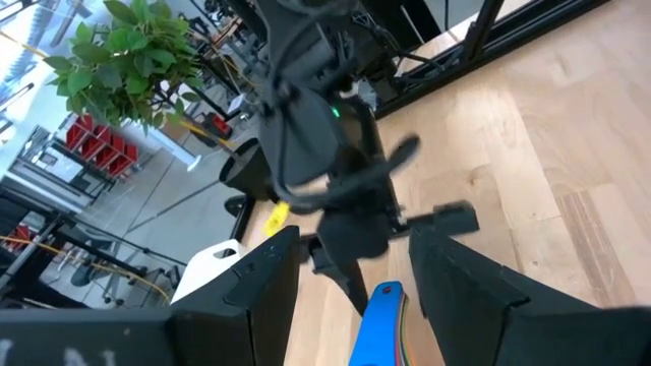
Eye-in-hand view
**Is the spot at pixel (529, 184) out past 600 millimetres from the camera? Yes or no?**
no

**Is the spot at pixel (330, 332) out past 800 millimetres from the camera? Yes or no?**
no

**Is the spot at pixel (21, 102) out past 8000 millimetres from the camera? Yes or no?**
no

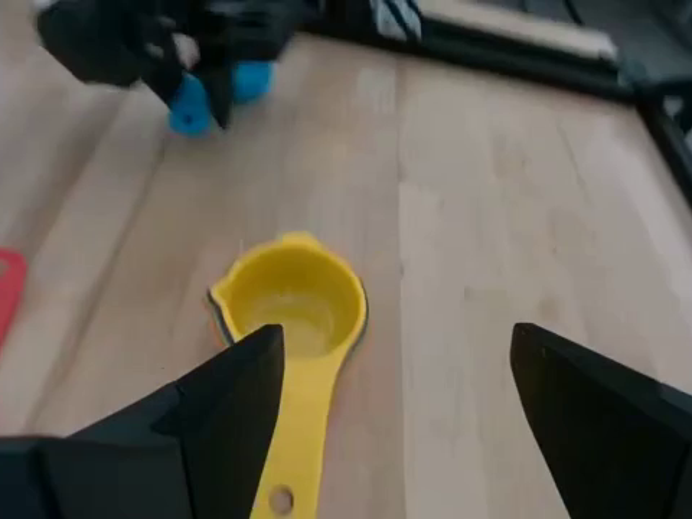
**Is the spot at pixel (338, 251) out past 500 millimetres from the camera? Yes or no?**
no

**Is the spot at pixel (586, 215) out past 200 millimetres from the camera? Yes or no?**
yes

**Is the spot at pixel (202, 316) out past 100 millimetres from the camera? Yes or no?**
yes

